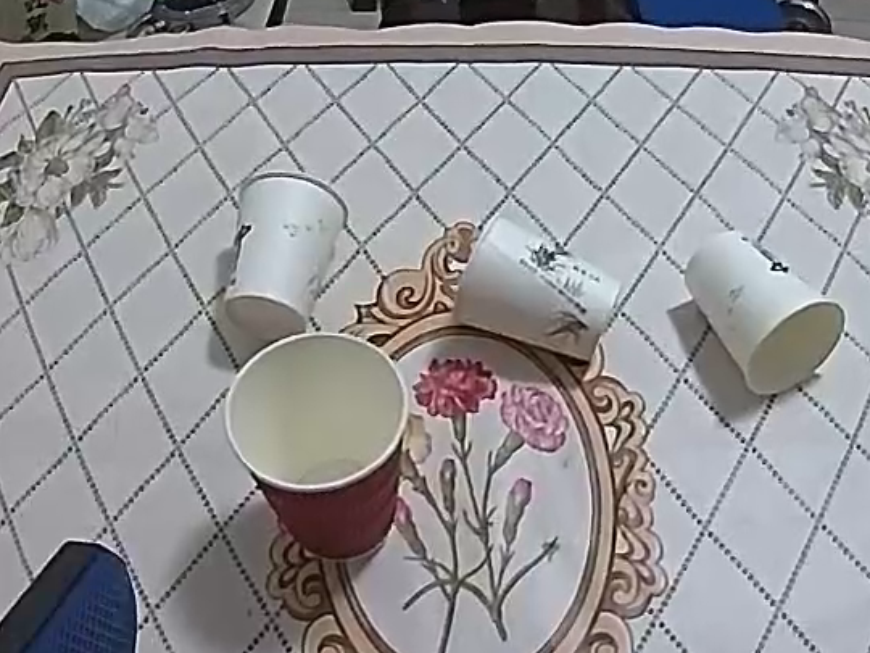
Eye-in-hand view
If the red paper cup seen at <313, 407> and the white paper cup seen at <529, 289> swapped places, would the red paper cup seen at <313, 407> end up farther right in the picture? yes
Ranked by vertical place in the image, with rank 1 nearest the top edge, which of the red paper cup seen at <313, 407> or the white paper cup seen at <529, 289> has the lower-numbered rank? the white paper cup
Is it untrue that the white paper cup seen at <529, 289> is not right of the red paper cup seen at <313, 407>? yes
